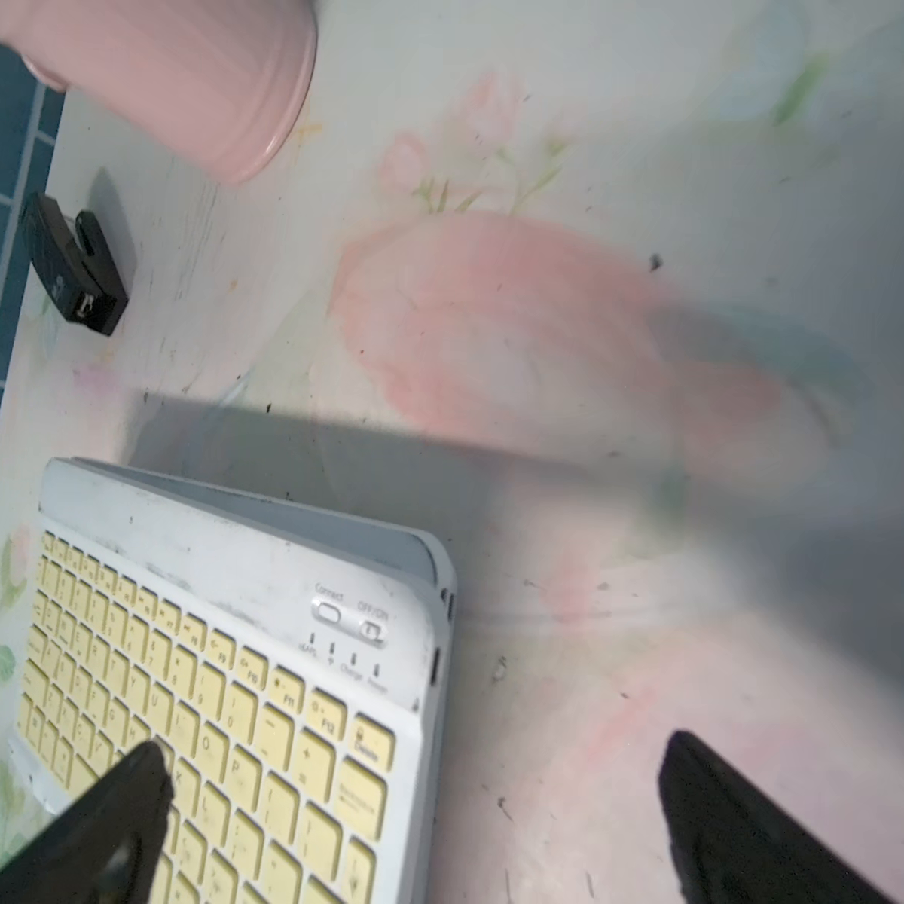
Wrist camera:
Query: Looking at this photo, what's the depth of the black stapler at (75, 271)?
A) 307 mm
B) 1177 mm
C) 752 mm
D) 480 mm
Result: A) 307 mm
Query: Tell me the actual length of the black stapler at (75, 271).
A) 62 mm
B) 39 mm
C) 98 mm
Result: C) 98 mm
